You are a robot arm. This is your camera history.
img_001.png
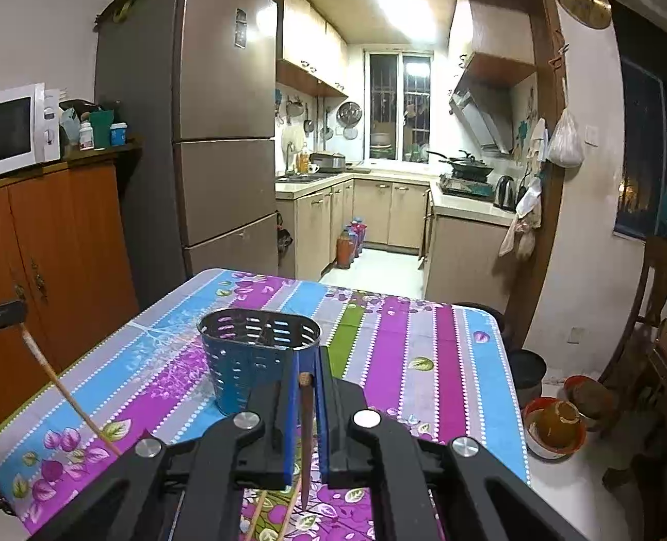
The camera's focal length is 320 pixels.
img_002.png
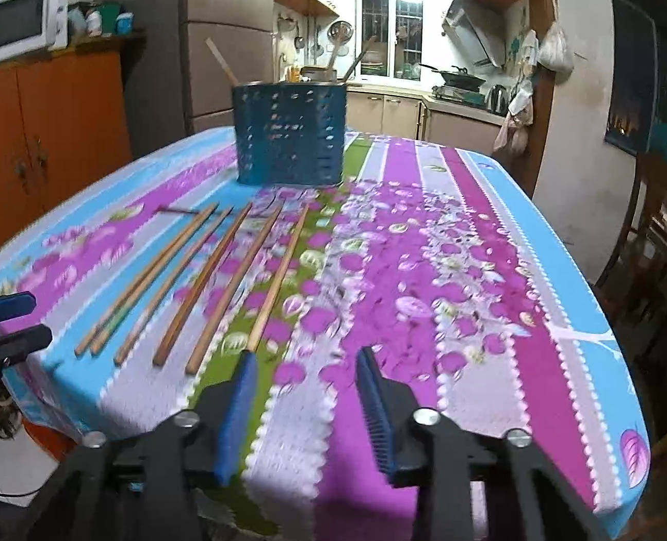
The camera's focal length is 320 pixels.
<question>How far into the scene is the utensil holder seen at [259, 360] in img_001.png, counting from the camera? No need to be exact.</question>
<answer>Close to 0.3 m.</answer>
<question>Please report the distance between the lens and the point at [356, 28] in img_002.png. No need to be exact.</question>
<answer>Maybe 2.8 m.</answer>
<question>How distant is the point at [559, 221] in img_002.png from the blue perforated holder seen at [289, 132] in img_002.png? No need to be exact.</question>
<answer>I get 1.6 m.</answer>
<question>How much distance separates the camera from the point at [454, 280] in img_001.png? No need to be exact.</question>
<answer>Somewhere near 1.7 m.</answer>
